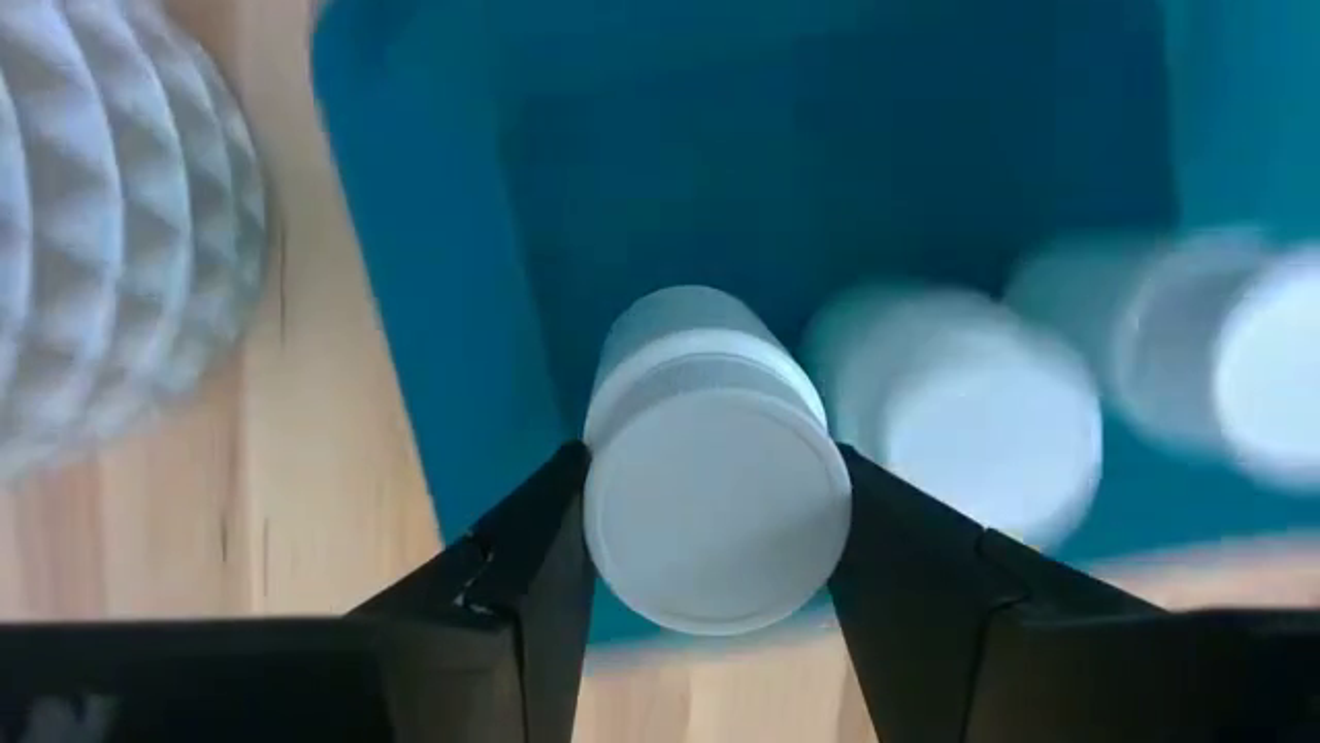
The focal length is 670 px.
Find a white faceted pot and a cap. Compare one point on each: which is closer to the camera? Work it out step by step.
White faceted pot: at (104, 228), depth ≈ 12.2 cm
Cap: at (617, 446), depth ≈ 8.5 cm
Depths: 8.5 < 12.2
Closer to the camera: cap
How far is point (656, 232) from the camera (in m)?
0.175
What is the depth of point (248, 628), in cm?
3.6
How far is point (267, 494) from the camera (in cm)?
19.3
